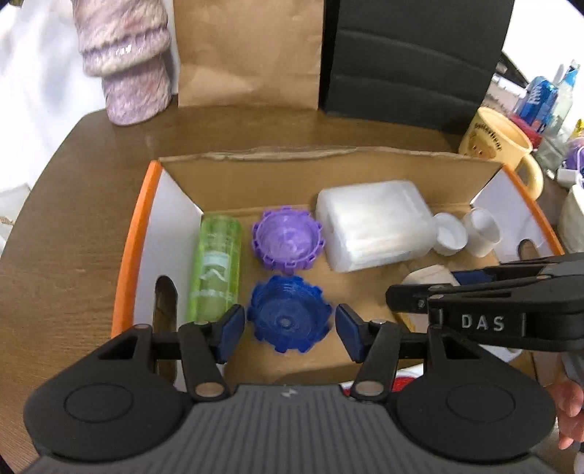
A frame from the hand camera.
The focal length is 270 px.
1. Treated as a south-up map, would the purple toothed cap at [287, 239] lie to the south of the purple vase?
no
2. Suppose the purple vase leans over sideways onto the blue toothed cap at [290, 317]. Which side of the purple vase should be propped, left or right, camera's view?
right
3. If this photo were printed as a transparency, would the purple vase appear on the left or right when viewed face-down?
right
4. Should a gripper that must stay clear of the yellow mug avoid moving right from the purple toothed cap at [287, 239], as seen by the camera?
yes
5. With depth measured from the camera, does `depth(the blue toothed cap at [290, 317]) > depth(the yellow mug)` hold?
no
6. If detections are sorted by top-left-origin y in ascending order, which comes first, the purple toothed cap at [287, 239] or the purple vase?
the purple vase
